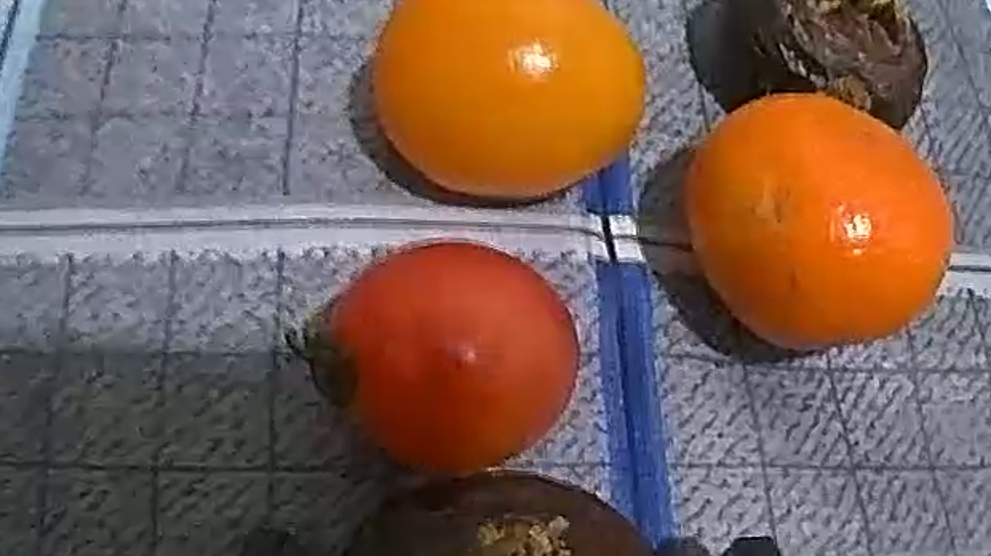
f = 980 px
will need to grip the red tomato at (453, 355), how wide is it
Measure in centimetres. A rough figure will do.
3 centimeters
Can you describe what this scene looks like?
Several round, brightly coloured items that look like fruit or tomatoes rest on a grey surface marked with lines. Dark brown objects with rough, lighter patches are partly visible at the top right and bottom edges. White and blue strips cross the surface, and the items cast shadows on it.
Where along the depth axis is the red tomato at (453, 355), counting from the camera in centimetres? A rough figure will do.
11 centimeters
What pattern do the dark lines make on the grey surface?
A grid of squares
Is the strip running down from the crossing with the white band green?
No, it's blue.
